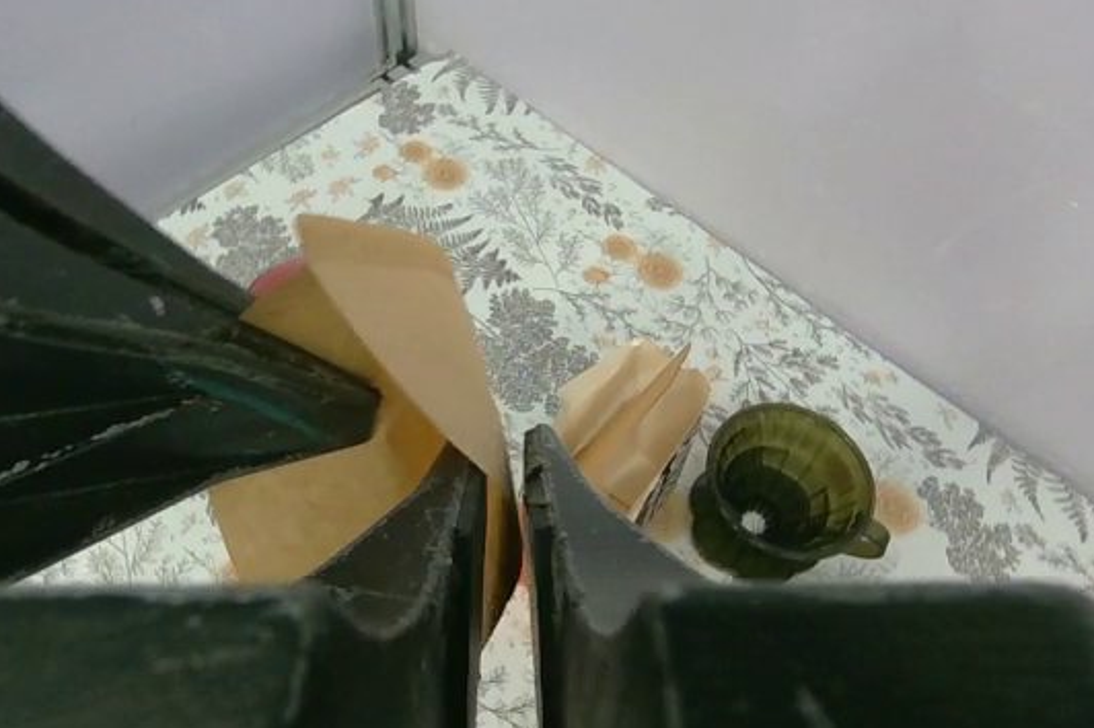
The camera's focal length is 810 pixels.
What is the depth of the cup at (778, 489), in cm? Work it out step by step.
Real size ≈ 11.4 cm
Edge pixels: (694, 510), (868, 468)
Size in the image = √((868 - 694)² + (510 - 468)²) = 179 px
Depth = focal length · real size / size in the image = 810 · 11.4 / 179 = 51.6 cm
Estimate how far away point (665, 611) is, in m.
0.036
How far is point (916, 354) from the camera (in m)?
0.641
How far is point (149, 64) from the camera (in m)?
0.671
